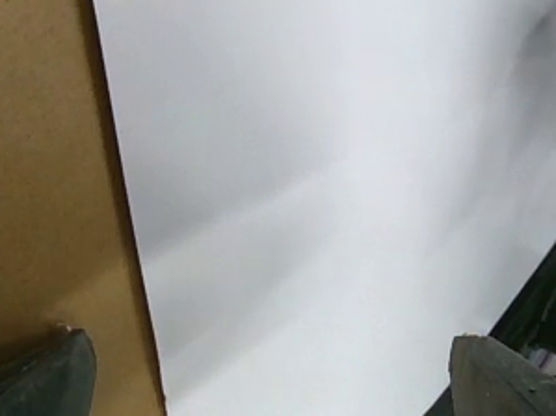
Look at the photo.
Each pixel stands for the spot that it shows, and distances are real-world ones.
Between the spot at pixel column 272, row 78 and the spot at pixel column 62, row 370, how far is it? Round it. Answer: Approximately 9 cm
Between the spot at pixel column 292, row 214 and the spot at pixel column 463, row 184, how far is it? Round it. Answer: Approximately 13 cm
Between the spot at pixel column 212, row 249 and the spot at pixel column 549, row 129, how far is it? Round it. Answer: Approximately 26 cm
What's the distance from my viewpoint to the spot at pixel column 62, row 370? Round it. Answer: Approximately 13 cm
